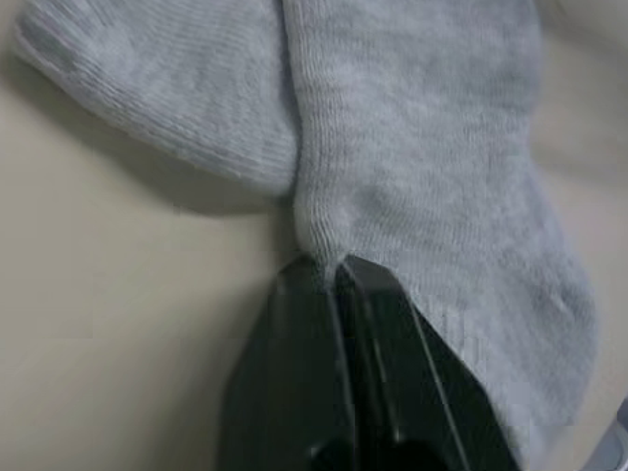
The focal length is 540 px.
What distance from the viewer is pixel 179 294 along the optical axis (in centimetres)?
8.6

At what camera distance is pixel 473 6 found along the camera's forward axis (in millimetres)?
132

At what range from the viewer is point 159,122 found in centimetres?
7.8

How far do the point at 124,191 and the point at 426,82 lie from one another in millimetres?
70

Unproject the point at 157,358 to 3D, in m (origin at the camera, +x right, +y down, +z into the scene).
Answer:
(-0.024, 0.019, 0.082)

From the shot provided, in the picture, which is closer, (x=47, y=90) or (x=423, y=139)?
(x=47, y=90)

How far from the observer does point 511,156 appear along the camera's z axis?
5.06 inches

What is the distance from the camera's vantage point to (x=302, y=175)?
0.095 meters

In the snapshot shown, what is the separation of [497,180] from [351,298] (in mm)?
63

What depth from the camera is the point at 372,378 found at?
0.212 feet

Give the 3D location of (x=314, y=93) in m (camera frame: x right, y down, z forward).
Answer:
(0.000, -0.025, 0.096)

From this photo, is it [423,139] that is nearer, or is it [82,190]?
[82,190]

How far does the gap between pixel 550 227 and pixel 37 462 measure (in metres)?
0.113

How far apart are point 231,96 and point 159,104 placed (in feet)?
0.046

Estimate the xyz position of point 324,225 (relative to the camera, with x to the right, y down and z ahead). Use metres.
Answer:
(0.001, -0.002, 0.094)

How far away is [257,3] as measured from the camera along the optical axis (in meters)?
0.095

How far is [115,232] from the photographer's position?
81mm

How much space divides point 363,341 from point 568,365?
0.246ft

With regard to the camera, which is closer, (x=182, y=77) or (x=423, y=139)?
(x=182, y=77)

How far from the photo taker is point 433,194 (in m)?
0.112

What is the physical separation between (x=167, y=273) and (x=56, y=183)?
0.022 m
